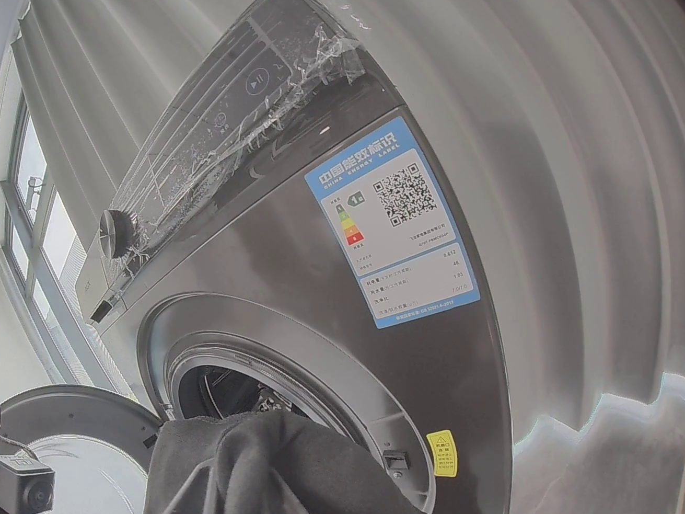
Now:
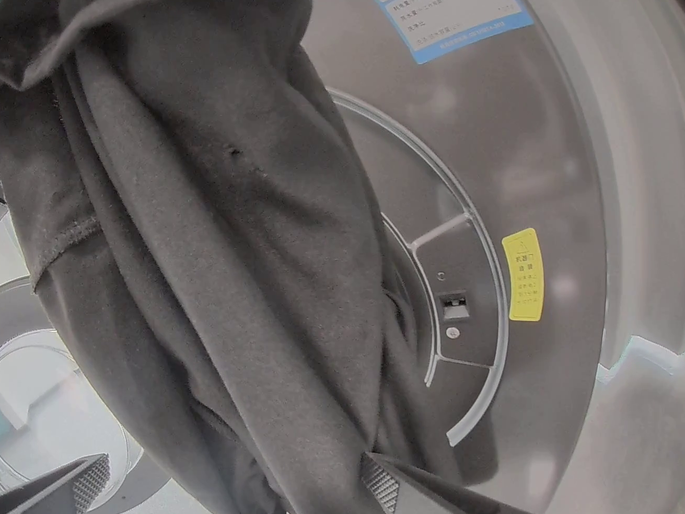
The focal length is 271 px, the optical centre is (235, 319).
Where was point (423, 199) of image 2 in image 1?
[375, 403]
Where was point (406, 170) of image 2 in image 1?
[363, 386]
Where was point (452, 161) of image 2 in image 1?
[395, 389]
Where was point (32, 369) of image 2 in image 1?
[55, 470]
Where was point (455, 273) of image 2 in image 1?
[398, 443]
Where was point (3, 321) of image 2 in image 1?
[28, 427]
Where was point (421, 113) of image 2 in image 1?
[376, 359]
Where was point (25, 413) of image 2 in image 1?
hidden
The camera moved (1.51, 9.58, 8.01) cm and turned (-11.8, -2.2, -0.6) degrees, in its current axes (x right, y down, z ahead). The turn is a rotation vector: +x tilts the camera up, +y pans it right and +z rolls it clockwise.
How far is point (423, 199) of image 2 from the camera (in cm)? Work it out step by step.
Match in image 1: (375, 403)
Lens distortion: too large to triangulate
Depth by eye: about 12.7 cm
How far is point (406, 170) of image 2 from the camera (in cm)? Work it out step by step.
Match in image 1: (363, 386)
Lens distortion: too large to triangulate
Depth by eye: about 12.4 cm
